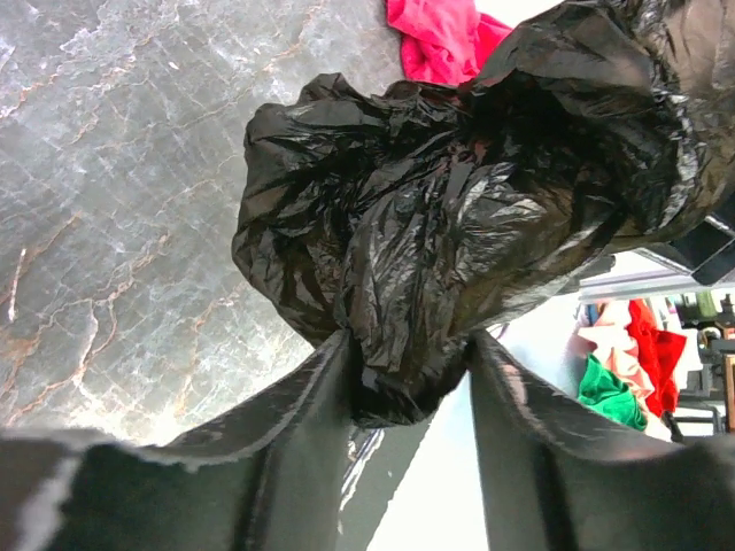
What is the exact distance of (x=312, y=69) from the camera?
0.41 m

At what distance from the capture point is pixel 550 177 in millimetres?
122

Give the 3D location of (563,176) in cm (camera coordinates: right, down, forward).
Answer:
(5.0, -2.5, 12.2)

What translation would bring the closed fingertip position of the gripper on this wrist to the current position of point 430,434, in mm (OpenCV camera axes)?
(44, 126, 299)

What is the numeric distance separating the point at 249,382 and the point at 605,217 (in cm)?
25.3

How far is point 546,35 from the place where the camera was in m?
0.12

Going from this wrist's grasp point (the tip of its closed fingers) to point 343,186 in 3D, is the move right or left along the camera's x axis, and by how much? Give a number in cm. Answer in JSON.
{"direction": "left", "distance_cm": 2.0}

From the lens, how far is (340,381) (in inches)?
4.64

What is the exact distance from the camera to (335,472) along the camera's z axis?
11.3cm

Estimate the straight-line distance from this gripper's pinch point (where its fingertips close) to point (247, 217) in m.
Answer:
0.06

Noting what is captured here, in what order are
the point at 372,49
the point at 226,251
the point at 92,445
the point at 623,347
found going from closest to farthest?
the point at 92,445 → the point at 226,251 → the point at 372,49 → the point at 623,347

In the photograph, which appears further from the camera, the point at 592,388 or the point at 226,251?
the point at 592,388

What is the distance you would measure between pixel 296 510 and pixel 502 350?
65 mm

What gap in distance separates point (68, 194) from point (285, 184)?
16.6 cm

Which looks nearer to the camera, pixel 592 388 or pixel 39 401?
pixel 39 401

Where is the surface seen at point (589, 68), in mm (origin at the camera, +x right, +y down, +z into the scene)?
(53, -49, 113)

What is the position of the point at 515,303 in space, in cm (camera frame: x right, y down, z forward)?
(3.8, 0.7, 12.4)

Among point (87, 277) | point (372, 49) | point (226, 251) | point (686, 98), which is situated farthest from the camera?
point (372, 49)

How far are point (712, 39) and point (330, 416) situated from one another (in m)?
0.12

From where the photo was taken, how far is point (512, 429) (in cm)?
7.8

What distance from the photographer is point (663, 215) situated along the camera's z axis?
0.383 feet

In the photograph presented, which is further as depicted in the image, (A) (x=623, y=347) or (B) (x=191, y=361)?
(A) (x=623, y=347)

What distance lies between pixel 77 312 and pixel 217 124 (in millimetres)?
145

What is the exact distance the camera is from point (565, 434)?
71mm

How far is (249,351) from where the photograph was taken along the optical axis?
32.2cm

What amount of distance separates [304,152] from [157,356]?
0.18 meters

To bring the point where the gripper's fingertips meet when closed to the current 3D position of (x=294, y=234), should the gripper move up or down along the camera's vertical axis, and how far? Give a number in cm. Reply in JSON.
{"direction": "up", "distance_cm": 3.1}
